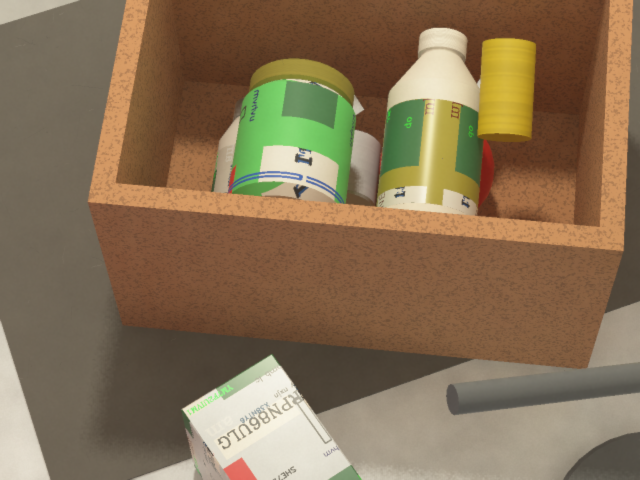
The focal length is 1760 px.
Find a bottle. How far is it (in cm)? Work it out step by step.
Pixel: (433, 132)
Edge pixels: (386, 115), (477, 123)
Apparent span = sqrt((477 - 386)^2 + (123 - 115)^2) = 91 px
True span ≈ 5.5 cm
Depth = focal length * true span / apparent span = 1760 * 5.5 / 91 = 106.4 cm
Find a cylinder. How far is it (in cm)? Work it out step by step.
Pixel: (506, 90)
Edge pixels: (504, 141), (509, 38)
Apparent span = sqrt((509 - 504)^2 + (141 - 38)^2) = 103 px
True span ≈ 6.1 cm
Depth = focal length * true span / apparent span = 1760 * 6.1 / 103 = 104.2 cm
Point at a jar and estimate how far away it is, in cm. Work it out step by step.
Pixel: (295, 133)
Edge pixels: (239, 122), (353, 137)
Apparent span = sqrt((353 - 239)^2 + (137 - 122)^2) = 115 px
True span ≈ 7.0 cm
Depth = focal length * true span / apparent span = 1760 * 7.0 / 115 = 107.1 cm
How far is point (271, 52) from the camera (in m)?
1.18
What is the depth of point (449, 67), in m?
1.07
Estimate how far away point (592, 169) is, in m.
1.06
